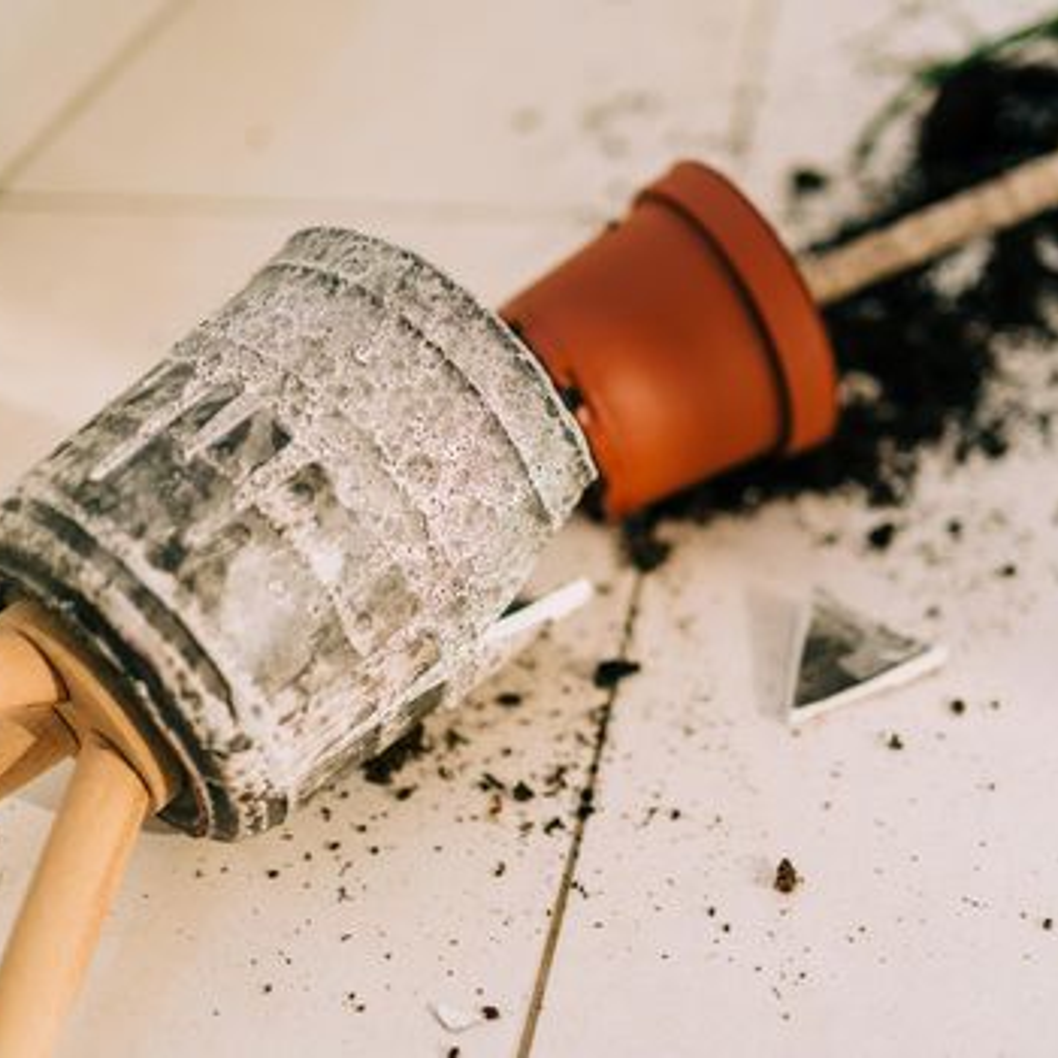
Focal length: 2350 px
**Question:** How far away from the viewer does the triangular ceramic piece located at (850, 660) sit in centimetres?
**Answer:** 75.4cm

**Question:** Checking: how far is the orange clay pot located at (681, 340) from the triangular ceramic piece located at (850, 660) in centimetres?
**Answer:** 11.6cm

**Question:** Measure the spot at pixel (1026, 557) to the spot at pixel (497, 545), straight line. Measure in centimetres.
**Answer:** 20.7cm

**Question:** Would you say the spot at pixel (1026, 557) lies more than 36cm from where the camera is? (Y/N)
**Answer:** Y

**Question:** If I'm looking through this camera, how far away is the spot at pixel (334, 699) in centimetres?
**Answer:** 64.4cm

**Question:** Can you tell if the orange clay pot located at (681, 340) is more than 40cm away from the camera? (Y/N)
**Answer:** Y

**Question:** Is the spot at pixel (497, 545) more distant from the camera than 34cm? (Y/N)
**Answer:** Y

